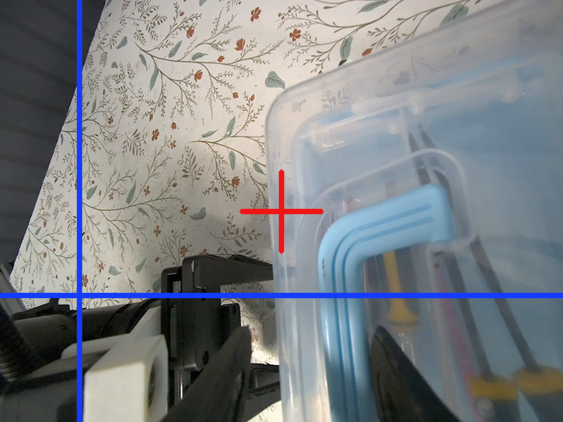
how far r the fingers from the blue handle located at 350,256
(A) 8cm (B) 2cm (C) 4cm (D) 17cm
C
